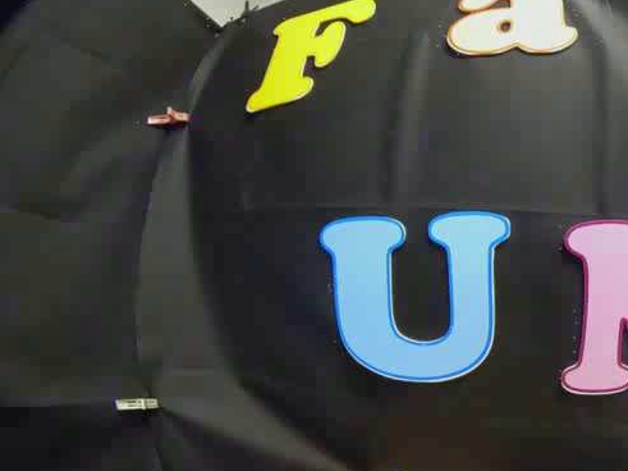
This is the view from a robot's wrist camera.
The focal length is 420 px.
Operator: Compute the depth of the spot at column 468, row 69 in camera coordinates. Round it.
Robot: Around 63cm
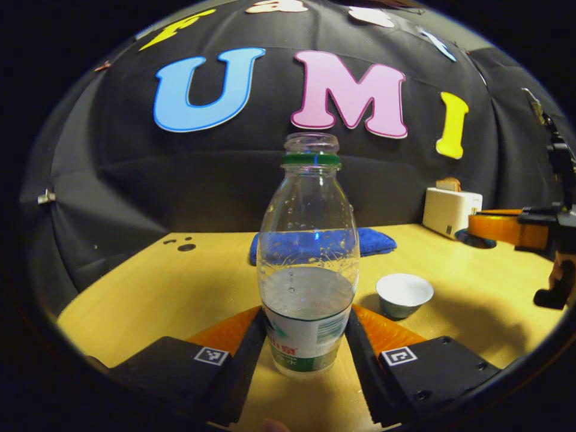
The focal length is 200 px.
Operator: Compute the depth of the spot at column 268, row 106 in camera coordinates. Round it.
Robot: Around 40cm
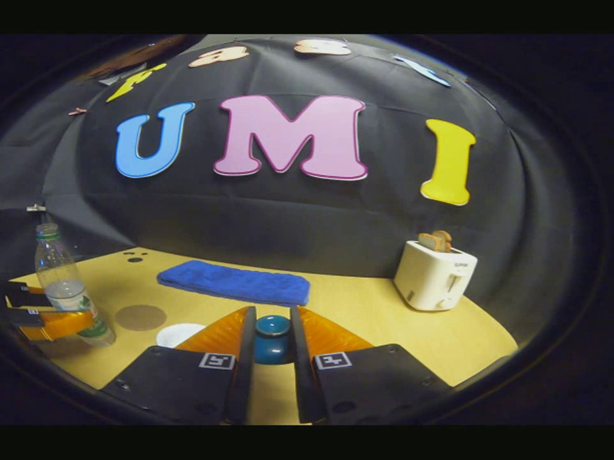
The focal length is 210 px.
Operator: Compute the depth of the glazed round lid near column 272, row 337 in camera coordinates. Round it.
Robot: Around 11cm
